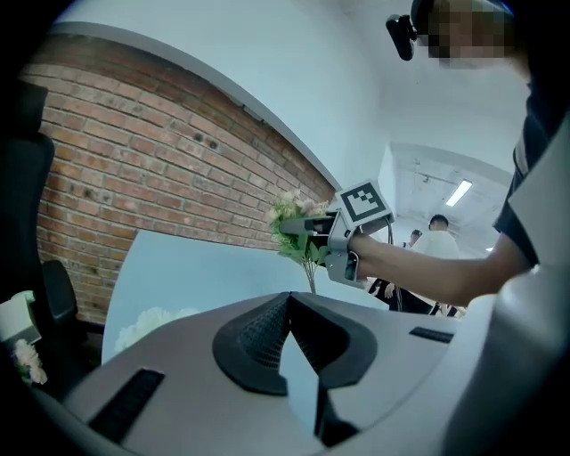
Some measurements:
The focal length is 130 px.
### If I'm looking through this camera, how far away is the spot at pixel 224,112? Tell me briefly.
Somewhere near 46.9 centimeters.

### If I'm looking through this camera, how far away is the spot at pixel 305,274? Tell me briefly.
Somewhere near 76.0 centimeters.

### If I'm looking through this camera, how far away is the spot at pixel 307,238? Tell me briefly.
Somewhere near 22.1 centimeters.

